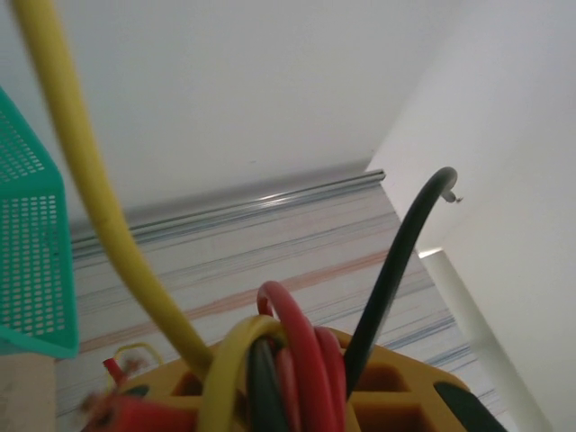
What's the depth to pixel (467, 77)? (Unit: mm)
961 millimetres
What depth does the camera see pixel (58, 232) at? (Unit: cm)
61.3 centimetres
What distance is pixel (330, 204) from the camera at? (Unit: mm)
1068 millimetres
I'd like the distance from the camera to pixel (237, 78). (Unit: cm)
69.5 centimetres
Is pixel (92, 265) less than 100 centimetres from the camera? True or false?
true
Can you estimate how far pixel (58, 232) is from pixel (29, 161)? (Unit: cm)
13.1 centimetres
